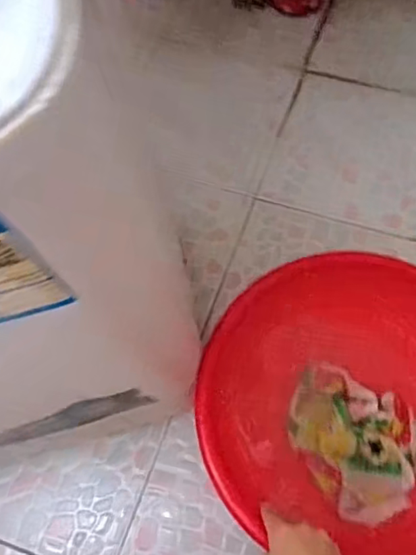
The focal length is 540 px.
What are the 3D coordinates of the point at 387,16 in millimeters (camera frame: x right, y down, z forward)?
(345, -500, 983)

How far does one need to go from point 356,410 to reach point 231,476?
19.3 centimetres

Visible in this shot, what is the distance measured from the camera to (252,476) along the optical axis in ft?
2.10

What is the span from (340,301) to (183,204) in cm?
30.1

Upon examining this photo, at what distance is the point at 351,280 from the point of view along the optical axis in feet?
2.40

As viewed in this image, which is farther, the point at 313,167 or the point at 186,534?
the point at 313,167

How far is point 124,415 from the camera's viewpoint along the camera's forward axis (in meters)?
0.77

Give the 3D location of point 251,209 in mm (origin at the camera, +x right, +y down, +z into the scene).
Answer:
(73, -113, 884)

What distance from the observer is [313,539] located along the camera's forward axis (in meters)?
0.52

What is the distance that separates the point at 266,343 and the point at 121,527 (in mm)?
301

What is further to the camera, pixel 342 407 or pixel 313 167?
pixel 313 167

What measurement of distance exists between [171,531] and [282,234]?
458mm

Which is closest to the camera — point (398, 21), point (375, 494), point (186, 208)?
point (375, 494)

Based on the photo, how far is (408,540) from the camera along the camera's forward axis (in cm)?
59.5

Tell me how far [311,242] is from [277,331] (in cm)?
20.1

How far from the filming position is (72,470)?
2.453 feet

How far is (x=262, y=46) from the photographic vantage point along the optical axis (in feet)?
3.24

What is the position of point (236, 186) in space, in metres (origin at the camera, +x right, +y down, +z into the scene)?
(0.049, -0.154, 0.896)

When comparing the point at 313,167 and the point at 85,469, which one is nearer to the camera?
the point at 85,469

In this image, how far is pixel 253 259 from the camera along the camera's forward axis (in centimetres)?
85.4

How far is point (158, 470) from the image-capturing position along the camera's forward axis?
0.74 m

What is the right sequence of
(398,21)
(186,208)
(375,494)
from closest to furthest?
1. (375,494)
2. (186,208)
3. (398,21)

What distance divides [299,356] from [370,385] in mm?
106
